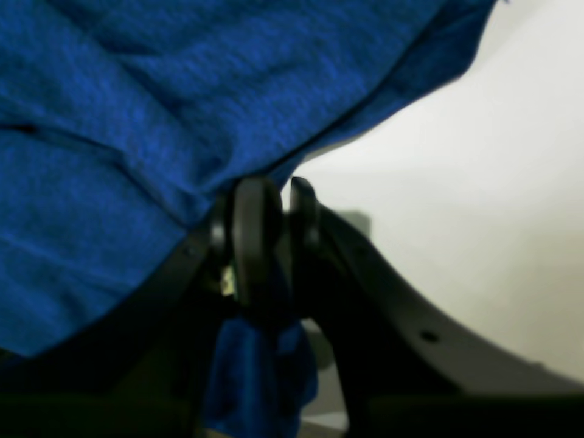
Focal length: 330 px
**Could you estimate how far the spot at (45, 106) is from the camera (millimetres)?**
99 mm

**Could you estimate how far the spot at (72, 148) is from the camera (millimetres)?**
110 mm

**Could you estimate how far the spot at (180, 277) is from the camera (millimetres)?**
75 mm

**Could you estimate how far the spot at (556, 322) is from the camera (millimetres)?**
127 mm

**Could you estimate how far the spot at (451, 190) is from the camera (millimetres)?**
116 mm

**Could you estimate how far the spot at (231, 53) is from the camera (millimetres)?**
102 mm

